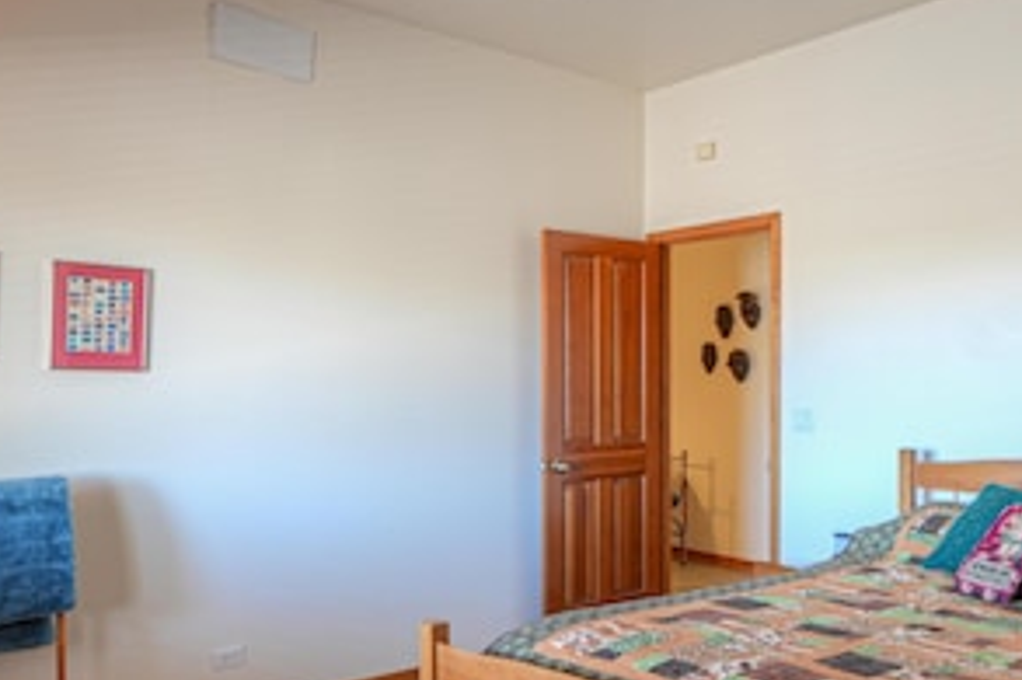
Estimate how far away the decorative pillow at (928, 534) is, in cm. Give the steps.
Edges: (884, 559), (963, 508)
Physical span ≈ 34.1 cm
Apparent span = √((963 − 884)² + (559 − 508)²) = 94 px
Focal length ≈ 920 px
Distance = focal length × physical span / apparent span = 920 × 34.1 / 94 = 333.7 cm
